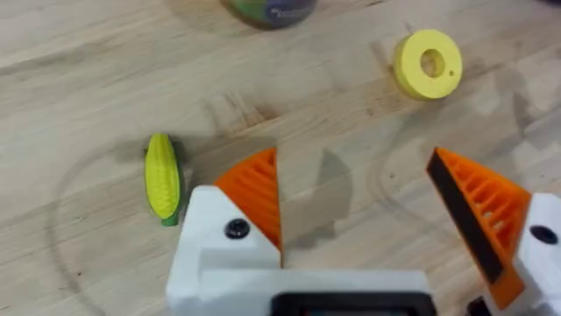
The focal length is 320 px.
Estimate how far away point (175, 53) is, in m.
0.37
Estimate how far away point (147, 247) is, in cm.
33.2
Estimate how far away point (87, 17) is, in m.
0.35
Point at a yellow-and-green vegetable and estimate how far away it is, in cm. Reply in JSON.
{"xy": [162, 175], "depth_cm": 31.4}
